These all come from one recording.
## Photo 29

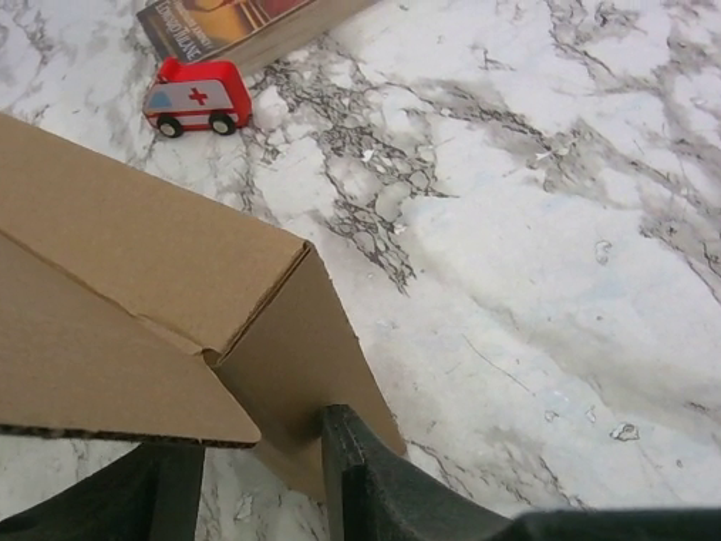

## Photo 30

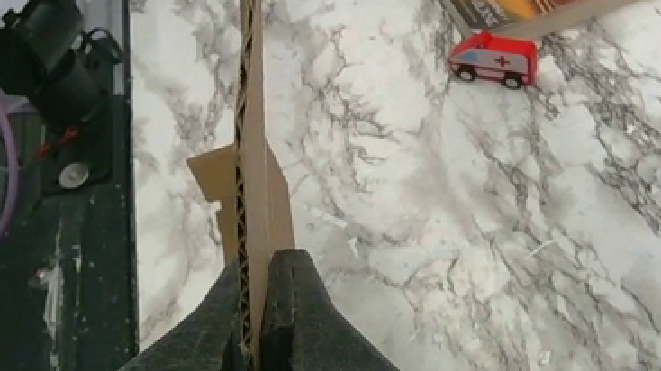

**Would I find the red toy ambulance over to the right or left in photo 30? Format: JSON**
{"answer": "right"}

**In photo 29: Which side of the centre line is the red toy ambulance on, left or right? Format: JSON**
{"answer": "left"}

